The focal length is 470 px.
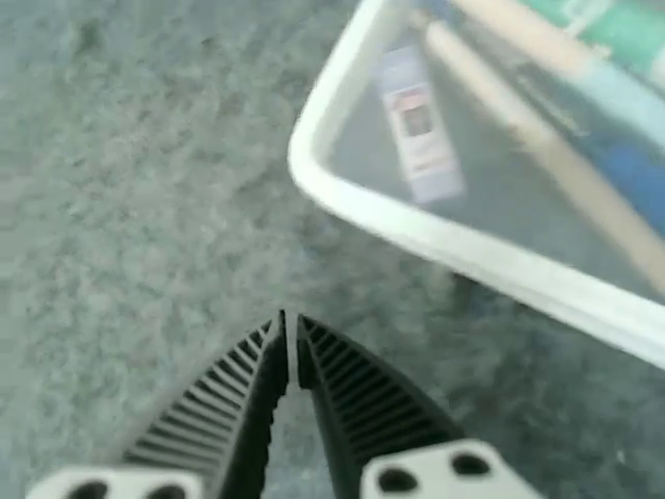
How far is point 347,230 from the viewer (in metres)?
0.181

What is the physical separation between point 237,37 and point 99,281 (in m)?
0.128

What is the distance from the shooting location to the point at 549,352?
151mm

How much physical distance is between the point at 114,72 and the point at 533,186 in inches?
8.02

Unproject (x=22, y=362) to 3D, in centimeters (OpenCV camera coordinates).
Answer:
(-13.3, 4.8, 20.3)

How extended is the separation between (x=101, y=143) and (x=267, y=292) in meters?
0.116

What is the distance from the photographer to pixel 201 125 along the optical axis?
213 mm

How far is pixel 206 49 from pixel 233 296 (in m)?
0.122

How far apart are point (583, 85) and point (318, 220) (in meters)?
0.104

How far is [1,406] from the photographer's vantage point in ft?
0.649

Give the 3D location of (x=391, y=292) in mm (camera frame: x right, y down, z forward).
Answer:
(22, 15, 170)

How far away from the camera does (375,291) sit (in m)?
0.172

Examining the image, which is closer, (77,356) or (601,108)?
(601,108)

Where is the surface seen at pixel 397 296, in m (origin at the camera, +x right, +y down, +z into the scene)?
(0.024, 0.016, 0.169)

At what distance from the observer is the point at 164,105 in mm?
222

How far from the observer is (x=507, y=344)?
6.10 inches

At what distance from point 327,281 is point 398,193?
0.138 ft

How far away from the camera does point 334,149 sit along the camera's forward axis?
182 millimetres

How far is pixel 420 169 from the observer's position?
17.2 cm

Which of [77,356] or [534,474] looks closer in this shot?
[534,474]

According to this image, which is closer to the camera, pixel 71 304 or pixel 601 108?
pixel 601 108
